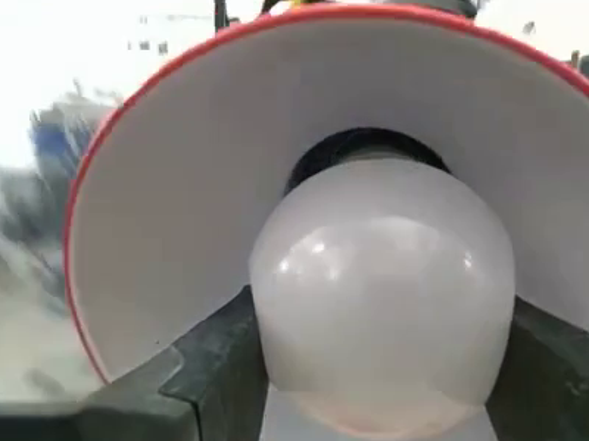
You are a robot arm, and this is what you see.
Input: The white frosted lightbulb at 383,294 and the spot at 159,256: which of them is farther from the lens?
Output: spot at 159,256
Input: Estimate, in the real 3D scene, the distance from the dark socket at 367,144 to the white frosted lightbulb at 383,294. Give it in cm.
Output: 4.4
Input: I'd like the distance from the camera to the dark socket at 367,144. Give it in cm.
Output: 11.1
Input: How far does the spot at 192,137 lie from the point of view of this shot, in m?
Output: 0.108
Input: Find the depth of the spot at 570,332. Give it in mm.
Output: 73
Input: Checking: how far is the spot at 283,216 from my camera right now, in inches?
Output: 3.6
